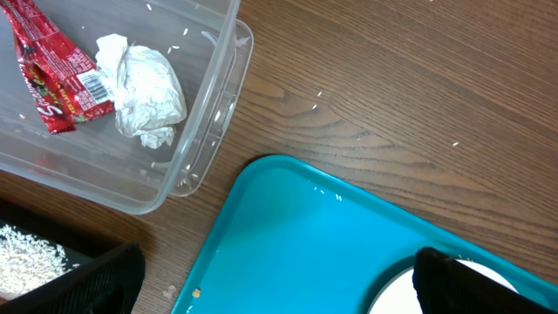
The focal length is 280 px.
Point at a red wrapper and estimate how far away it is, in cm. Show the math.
Location: (58, 70)
Endpoints: (22, 72), (77, 47)
Apparent span = √((77 - 22)² + (72 - 47)²) = 60 px
Real span ≈ 5.2 cm
Distance from the camera = focal length · real span / apparent span = 280 · 5.2 / 60 = 24.3 cm
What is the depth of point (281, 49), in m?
0.301
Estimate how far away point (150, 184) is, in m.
0.296
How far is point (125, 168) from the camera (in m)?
0.294
